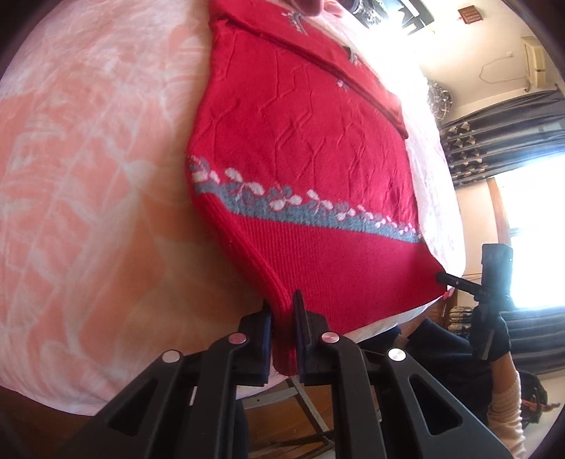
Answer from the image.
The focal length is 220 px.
does the camera sit more than 33 cm from the spot at 221,191
Return a boolean.
=> False
For this image, determine the depth of the spot at 427,318.
=> ~44.8 cm
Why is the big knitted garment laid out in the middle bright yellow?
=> It's red, not yellow.
Where along the depth axis is the spot at 436,394, counting from the camera?
=> ~4.2 cm
Find the difference in distance from the camera, the red knitted sweater at 303,148 versus the spot at 192,367.
=> ~13.2 cm
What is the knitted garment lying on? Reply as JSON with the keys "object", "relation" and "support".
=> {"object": "red knitted garment", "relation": "on", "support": "pale patterned fabric surface"}
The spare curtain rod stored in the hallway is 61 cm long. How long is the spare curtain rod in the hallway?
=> 61 cm
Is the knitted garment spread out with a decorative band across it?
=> Yes, it is.
